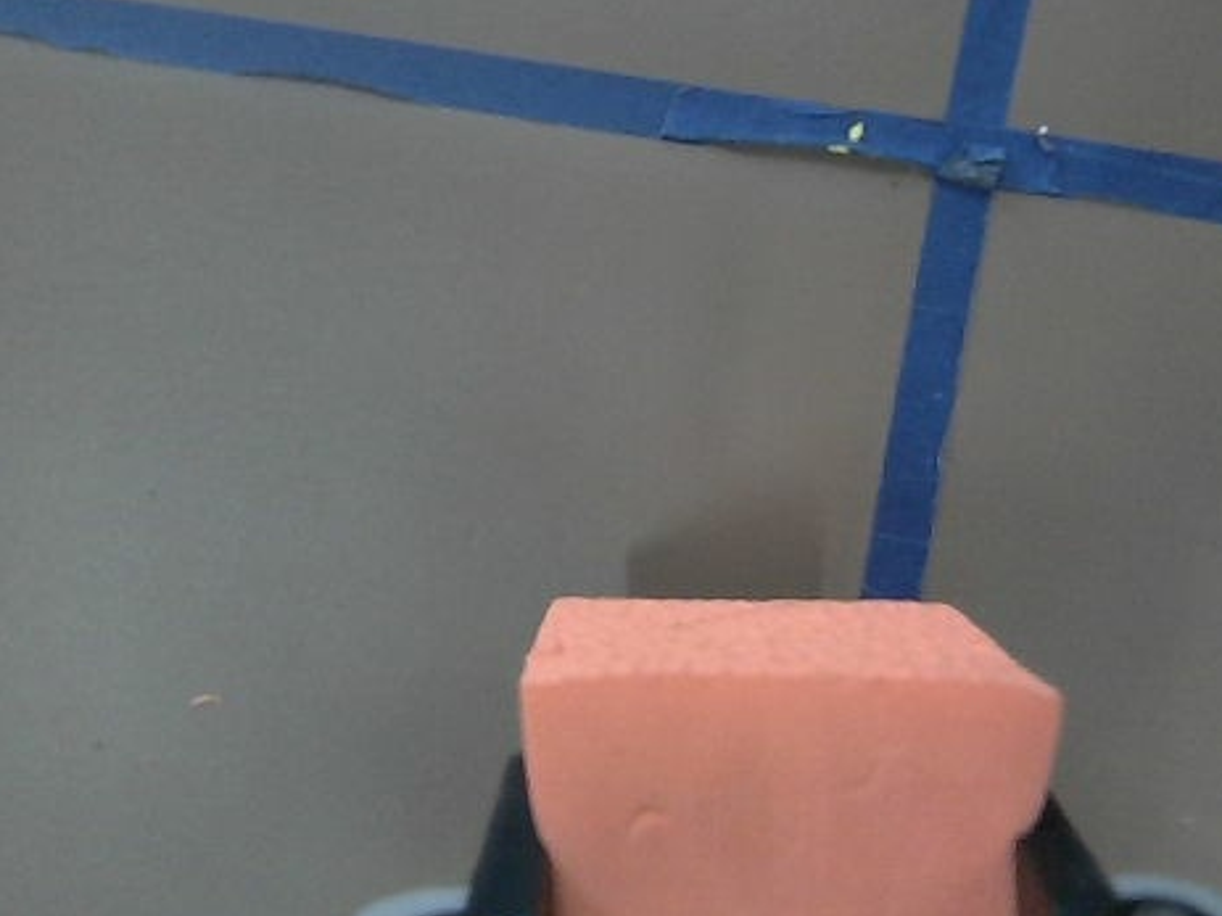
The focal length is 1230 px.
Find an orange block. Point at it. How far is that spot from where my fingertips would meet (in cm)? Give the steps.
Where the fingertips would meet: pixel (764, 818), depth ≈ 16.0 cm
Orange block: pixel (787, 793), depth ≈ 12.2 cm
Ahead = object depth - fingertip depth = 12.2 - 16.0 = -3.8 cm
Right of the fingertips ≈ -0.1 cm
Down from the fingertips ≈ -1.6 cm
Distance = √(ahead² + right² + down²) = √((-3.8)² + (-0.1)² + (-1.6)²) = 4.1 cm
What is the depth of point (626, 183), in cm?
20.4
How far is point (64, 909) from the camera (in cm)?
21.1
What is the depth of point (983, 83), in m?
0.202
